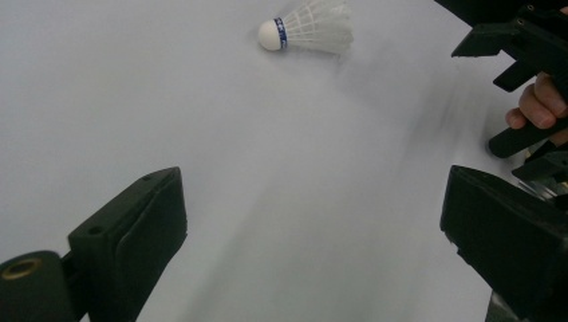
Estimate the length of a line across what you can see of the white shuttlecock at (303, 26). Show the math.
Real span ≈ 7.9 cm
Opposite edges: (260, 26), (351, 26)
Apparent span = 351 - 260 = 91 px
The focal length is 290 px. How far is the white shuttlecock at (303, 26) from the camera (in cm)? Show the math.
Depth = focal length × real span / apparent span = 290 × 7.9 / 91 = 25.2 cm
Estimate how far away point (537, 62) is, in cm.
21.0
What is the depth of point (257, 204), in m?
0.215
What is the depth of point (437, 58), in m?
0.331
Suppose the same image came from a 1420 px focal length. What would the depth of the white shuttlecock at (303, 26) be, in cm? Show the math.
Depth = focal length × real span / apparent span = 1420 × 7.9 / 91 = 123.3 cm
